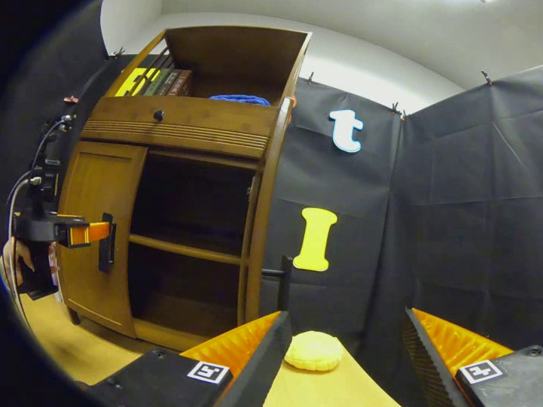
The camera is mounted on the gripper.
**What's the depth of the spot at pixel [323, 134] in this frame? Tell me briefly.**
Its depth is about 1151 millimeters.

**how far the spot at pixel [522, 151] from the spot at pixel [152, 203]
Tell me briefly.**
The distance is about 1338 millimeters.

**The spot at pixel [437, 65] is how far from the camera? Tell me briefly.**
The depth is 1847 millimeters.

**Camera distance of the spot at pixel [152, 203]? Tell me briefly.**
The camera is 825 millimeters from the spot at pixel [152, 203].

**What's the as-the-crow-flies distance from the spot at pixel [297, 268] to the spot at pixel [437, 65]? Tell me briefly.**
That's roughly 2850 millimeters.

